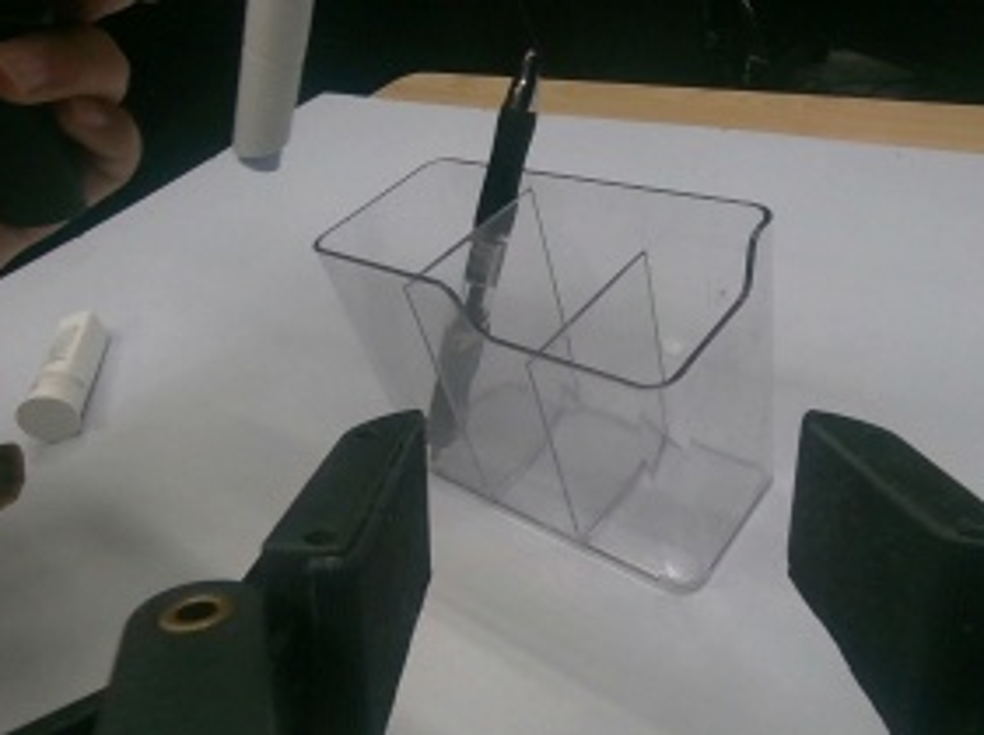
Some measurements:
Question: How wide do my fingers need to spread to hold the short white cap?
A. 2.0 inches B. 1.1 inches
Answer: B

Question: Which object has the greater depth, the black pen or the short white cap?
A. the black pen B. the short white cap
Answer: B

